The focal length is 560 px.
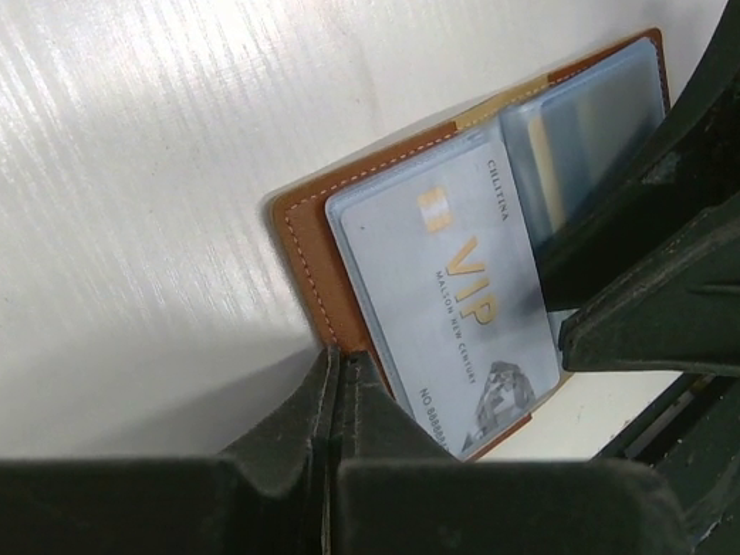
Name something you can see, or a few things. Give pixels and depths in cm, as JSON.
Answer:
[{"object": "silvery pale-blue VIP card", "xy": [449, 301], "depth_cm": 15.8}]

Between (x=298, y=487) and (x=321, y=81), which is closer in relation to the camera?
(x=298, y=487)

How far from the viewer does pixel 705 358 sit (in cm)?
14.5

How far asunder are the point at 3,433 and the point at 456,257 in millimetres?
116

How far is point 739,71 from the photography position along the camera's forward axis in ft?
0.508

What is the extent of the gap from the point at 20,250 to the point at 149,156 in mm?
32

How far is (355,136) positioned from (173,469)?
0.403 ft

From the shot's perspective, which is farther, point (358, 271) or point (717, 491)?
point (717, 491)

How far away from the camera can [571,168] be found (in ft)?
0.580

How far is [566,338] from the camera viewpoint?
5.69 inches

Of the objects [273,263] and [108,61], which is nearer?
[108,61]

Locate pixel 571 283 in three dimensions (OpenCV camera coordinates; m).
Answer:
(0.064, 0.002, 0.175)

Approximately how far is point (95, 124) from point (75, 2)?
0.92 inches

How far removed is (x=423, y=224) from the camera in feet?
0.495

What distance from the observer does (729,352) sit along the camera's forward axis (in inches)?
5.69

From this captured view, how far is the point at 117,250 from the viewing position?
4.73 inches

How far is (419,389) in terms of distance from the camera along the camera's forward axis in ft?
0.515

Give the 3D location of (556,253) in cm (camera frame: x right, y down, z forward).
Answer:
(5.8, -0.7, 17.2)
